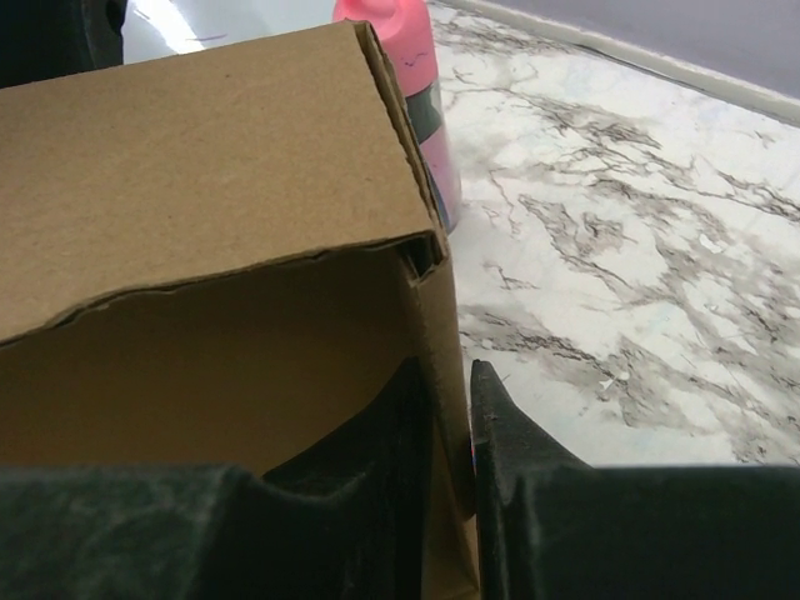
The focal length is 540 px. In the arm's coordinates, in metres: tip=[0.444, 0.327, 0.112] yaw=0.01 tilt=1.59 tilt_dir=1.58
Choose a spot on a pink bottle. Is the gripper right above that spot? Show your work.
Pink bottle: at (415, 49)
Going straight down, the gripper lands at: (453, 372)
Offset right in the image ≈ -0.017 m
Offset up in the image ≈ 0.147 m
Image right, in the arm's axes = (cos(yaw), sin(yaw)) = (cos(0.01), sin(0.01)) = (1.000, 0.010)
Image up, in the arm's axes = (-sin(yaw), cos(yaw)) = (-0.010, 1.000)
Move = offset right × image right + offset up × image up = -0.017 × (1.000, 0.010) + 0.147 × (-0.010, 1.000) = (-0.018, 0.147) m
Target = tip + move = (0.444, 0.327) + (-0.018, 0.147) = (0.426, 0.474) m
Length of the move = √((-0.018)² + 0.147²) = 0.148 m
Lined up (within 0.02 m)? 0.148 ≥ 0.02, so no
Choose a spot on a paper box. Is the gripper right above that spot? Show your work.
Paper box: at (194, 259)
Going straight down, the gripper lands at: (453, 372)
Offset right in the image ≈ -0.029 m
Offset up in the image ≈ -0.027 m (as if seen from straight overhead; perspective puts the point's pixel above the landing spot)
Image right, in the arm's axes = (cos(yaw), sin(yaw)) = (cos(0.01), sin(0.01)) = (1.000, 0.010)
Image up, in the arm's axes = (-sin(yaw), cos(yaw)) = (-0.010, 1.000)
Move = offset right × image right + offset up × image up = -0.029 × (1.000, 0.010) + (-0.027) × (-0.010, 1.000) = (-0.029, -0.027) m
Target = tip + move = (0.444, 0.327) + (-0.029, -0.027) = (0.415, 0.300) m
Length of the move = √((-0.029)² + (-0.027)²) = 0.040 m
Lined up (within 0.02 m)? 0.040 ≥ 0.02, so no
